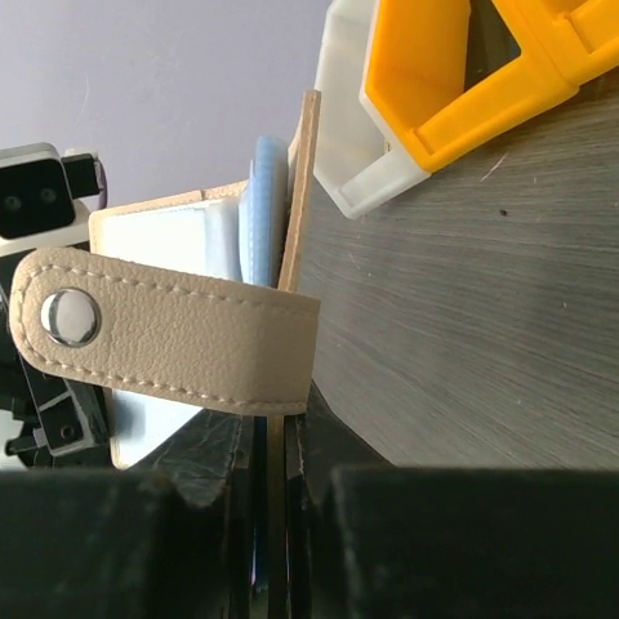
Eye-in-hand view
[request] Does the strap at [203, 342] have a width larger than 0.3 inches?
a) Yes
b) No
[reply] a
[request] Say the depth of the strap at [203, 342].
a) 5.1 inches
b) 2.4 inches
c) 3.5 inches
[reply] c
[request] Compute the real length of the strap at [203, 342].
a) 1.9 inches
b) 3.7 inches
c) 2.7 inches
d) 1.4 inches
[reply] a
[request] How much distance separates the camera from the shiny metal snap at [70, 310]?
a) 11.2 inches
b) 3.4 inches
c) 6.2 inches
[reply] b
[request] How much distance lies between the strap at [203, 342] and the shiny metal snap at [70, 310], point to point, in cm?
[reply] 2.1 centimeters.
